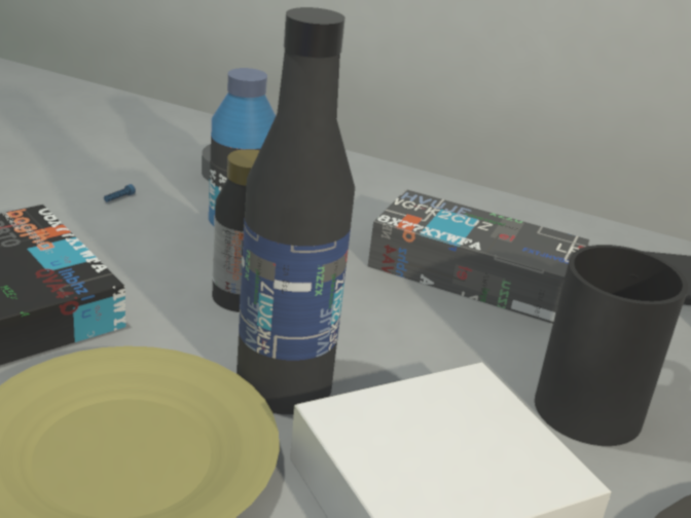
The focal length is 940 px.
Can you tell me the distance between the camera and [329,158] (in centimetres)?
49.1

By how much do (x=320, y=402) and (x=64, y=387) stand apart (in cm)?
15.3

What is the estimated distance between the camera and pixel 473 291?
0.69 meters

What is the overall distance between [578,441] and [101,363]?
0.950 feet

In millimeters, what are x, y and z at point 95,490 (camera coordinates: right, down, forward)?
(-129, 120, 482)

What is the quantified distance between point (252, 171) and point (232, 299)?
0.16 m

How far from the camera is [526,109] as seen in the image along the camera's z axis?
0.96 m

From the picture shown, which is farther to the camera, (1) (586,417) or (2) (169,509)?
(1) (586,417)

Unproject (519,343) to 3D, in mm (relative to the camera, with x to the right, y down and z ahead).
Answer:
(120, 59, 650)

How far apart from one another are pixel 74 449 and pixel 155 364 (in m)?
0.08

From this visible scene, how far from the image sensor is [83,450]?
0.51m

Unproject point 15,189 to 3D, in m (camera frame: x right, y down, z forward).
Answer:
(-0.275, -0.058, 0.775)

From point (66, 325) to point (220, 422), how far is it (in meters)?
0.13

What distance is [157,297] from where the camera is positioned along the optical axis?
0.65m

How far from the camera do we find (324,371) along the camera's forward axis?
55.5 centimetres

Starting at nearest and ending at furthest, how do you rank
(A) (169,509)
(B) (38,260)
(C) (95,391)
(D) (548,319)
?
(A) (169,509) → (C) (95,391) → (B) (38,260) → (D) (548,319)

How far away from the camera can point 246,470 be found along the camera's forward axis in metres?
0.49

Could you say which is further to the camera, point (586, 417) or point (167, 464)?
point (586, 417)

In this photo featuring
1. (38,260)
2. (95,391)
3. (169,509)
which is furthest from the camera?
(38,260)

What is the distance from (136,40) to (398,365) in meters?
0.67

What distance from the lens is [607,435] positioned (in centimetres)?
55.9

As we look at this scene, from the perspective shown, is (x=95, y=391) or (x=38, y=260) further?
(x=38, y=260)

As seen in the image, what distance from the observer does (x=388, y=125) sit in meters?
1.03
